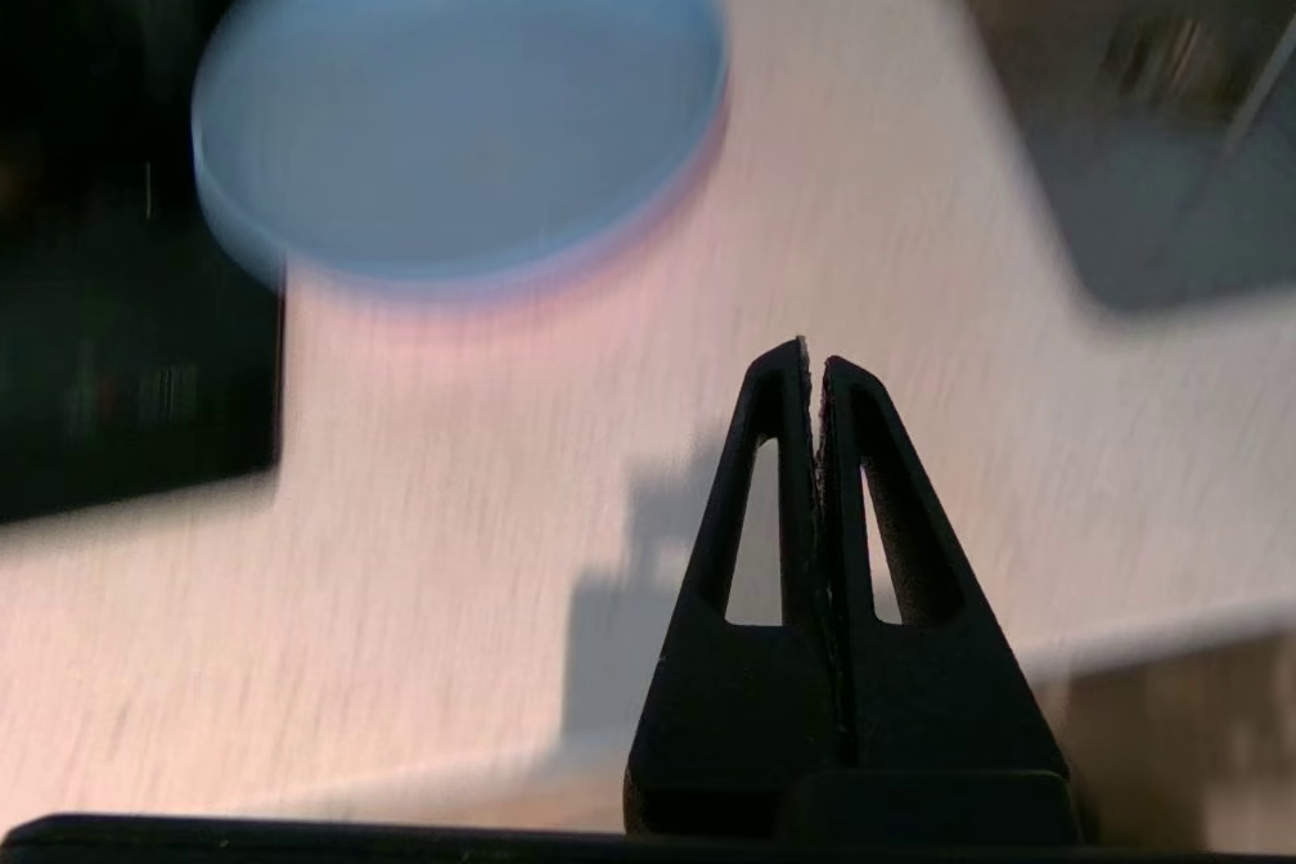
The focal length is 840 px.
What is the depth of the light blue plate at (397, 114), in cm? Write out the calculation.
Physical span ~ 18.9 cm
Edges: (193, 114), (720, 114)
Apparent span = 720 - 193 = 527 px
Distance = focal length * physical span / apparent span = 840 * 18.9 / 527 = 30.1 cm
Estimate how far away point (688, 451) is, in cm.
27.9
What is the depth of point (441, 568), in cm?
27.3
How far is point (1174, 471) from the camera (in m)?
0.268
